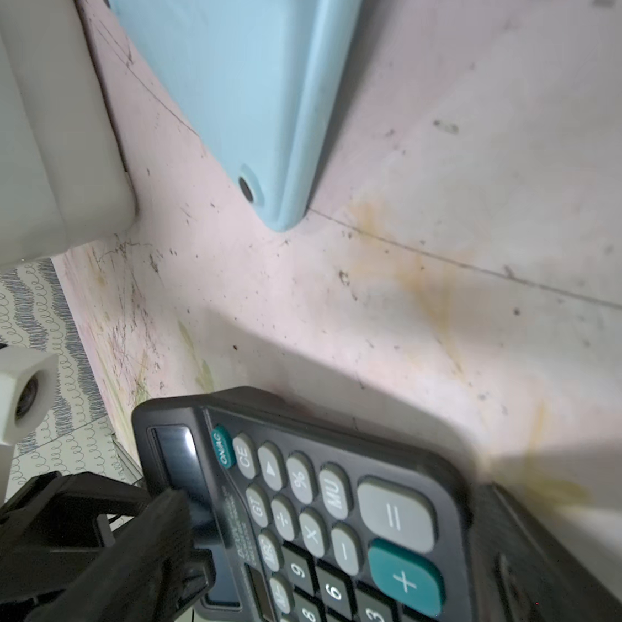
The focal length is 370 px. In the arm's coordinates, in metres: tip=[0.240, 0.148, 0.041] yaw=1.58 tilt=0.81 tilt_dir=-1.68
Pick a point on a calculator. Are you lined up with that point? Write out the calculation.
Calculator: pixel (345, 537)
Where the gripper would land if it went straight down: (374, 468)
Gap right in the picture ≈ -0.006 m
Gap up in the picture ≈ -0.027 m
Picture right, in the arm's axes = (cos(yaw), sin(yaw)) = (cos(1.58), sin(1.58)) = (-0.009, 1.000)
Picture up, in the arm's axes = (-sin(yaw), cos(yaw)) = (-1.000, -0.009)
Move = gap right × picture right + gap up × picture up = -0.006 × (-0.009, 1.000) + (-0.027) × (-1.000, -0.009) = (0.027, -0.006) m
Goal = tip + move = (0.240, 0.148) + (0.027, -0.006) = (0.267, 0.142) m
Distance to move = √(0.027² + (-0.006)²) = 0.028 m
Lined up (within 0.02 m)? 0.028 ≥ 0.02, so no
